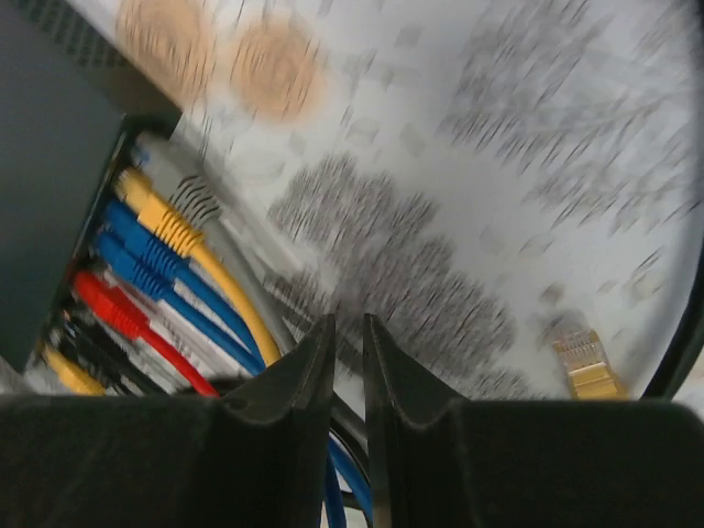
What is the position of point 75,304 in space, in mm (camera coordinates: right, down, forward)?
(-120, 15, 186)

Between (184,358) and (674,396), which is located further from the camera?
(184,358)

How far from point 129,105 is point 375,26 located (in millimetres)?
78

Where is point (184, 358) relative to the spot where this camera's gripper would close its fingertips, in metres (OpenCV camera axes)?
(-0.068, 0.018, 0.028)

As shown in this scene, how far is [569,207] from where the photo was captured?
0.375 feet

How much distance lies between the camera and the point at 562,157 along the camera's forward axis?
0.362ft

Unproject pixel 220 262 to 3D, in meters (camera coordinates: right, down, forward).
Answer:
(-0.044, -0.002, 0.146)

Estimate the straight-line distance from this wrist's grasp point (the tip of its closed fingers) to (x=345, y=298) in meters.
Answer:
0.009

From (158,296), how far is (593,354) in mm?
146

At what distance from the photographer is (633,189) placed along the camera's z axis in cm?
10.7

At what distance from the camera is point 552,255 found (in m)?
0.121

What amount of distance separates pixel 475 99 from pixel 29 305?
19.2 centimetres

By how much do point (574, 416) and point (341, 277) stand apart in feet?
0.387

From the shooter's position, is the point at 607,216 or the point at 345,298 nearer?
the point at 607,216

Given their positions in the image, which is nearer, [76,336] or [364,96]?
[364,96]

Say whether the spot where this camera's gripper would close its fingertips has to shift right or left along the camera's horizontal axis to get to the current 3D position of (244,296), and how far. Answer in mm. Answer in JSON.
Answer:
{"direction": "left", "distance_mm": 35}

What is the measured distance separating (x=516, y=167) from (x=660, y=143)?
33 millimetres

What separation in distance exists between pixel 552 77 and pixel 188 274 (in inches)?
5.00

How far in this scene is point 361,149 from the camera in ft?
0.423

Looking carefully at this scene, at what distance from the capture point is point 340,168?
0.439 ft

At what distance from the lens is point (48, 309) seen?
6.99 inches

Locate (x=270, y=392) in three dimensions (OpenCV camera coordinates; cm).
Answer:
(-1.5, 2.3, 8.1)

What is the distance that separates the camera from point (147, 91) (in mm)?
141

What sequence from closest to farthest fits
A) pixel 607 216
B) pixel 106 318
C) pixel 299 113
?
pixel 607 216 < pixel 299 113 < pixel 106 318

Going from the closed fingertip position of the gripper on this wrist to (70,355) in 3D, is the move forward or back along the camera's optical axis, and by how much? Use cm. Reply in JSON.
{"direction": "forward", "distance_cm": 4.6}

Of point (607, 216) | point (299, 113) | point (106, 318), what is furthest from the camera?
point (106, 318)

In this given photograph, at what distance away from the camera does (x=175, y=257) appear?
0.152 m
